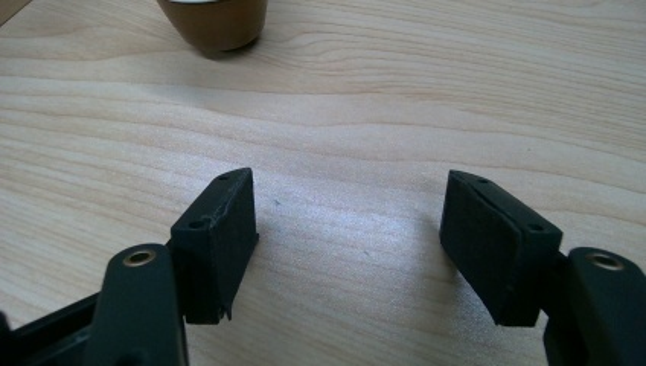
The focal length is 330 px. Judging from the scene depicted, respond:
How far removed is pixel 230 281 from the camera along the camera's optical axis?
2.76 inches

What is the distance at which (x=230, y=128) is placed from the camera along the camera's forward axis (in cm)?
12.7

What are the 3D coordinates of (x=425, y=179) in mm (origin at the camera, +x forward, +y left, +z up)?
(117, -36, 1)

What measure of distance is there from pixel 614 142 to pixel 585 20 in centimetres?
7.5

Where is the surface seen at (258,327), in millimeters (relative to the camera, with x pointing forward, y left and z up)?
(93, 18, -41)

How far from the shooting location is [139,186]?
11.4 centimetres

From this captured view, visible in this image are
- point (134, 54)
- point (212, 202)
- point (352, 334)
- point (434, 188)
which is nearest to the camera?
point (212, 202)

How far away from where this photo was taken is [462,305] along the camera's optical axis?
96 millimetres

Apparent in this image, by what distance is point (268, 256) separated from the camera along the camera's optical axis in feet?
0.337

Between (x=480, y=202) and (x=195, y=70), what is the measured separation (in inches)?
4.88

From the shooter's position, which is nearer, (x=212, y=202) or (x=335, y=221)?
(x=212, y=202)

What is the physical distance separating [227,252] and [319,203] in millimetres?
49

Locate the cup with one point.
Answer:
(217,23)

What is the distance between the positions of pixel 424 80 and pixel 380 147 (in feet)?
0.135

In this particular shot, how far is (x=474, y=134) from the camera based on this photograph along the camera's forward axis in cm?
12.7

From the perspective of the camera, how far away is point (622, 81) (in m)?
0.141

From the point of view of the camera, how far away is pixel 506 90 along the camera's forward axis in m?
0.138

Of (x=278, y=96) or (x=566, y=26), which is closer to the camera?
(x=278, y=96)
